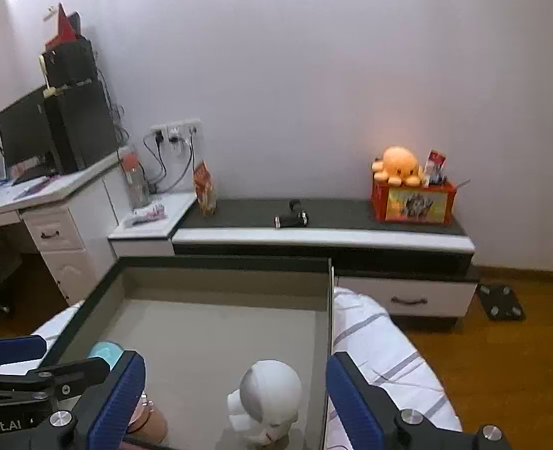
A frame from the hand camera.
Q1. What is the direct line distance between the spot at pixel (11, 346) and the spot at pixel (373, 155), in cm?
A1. Roughly 133.4 cm in a straight line.

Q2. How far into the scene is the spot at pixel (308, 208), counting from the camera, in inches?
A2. Roughly 50.5 in.

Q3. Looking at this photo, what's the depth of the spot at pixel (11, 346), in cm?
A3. I'd estimate 13.8 cm.

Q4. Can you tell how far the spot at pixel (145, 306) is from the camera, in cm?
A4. It's about 36.5 cm away.

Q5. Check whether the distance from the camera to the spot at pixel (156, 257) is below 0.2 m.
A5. no

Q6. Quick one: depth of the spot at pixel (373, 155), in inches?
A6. It's roughly 50.0 in from the lens.

